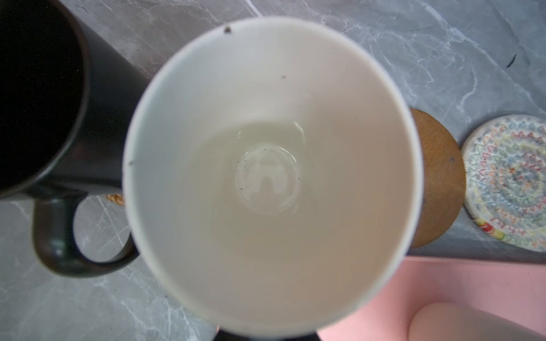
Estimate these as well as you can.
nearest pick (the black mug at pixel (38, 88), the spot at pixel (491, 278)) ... the black mug at pixel (38, 88)
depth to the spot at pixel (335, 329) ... 15.3 cm
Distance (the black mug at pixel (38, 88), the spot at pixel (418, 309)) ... 29.8 cm
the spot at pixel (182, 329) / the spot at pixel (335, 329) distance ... 12.5 cm
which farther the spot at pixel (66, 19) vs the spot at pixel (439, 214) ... the spot at pixel (439, 214)
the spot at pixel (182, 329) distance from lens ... 15.9 cm
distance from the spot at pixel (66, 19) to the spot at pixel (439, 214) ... 24.6 cm
